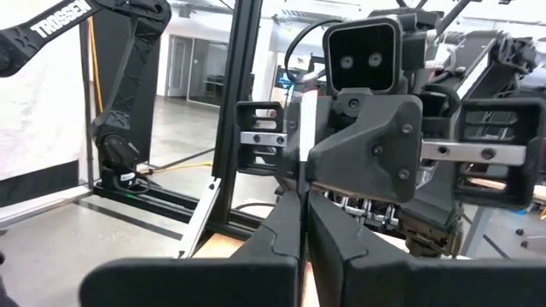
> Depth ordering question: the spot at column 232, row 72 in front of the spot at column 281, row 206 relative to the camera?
No.
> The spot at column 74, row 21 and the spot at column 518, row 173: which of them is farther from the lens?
Probably the spot at column 74, row 21.
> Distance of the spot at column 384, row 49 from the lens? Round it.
Roughly 17 cm from the viewpoint.
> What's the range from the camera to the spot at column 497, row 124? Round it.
15 cm from the camera.
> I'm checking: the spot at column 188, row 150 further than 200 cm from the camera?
Yes.
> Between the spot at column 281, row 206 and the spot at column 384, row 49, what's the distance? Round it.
My estimate is 14 cm.
